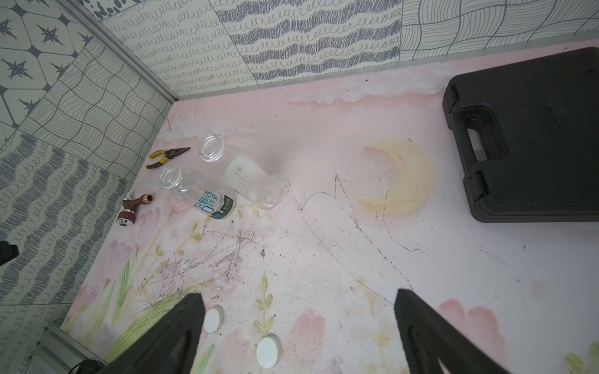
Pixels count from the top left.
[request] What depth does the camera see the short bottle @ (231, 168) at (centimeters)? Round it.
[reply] 33 centimeters.
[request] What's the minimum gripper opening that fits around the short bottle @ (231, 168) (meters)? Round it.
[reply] 0.06 meters.
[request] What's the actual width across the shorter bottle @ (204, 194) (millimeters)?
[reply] 61 millimeters.
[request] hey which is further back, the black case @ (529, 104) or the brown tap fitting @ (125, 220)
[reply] The brown tap fitting.
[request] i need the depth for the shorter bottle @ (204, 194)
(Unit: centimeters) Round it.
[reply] 41 centimeters.
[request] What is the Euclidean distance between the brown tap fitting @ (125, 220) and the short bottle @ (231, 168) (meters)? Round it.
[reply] 0.46 meters.
